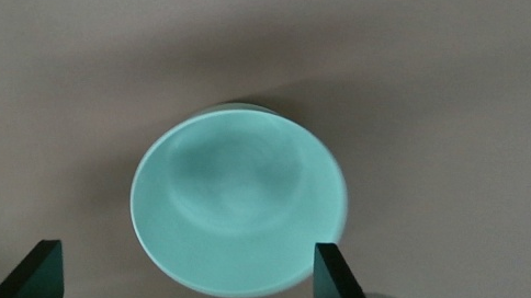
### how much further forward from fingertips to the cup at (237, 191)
roughly 121 millimeters

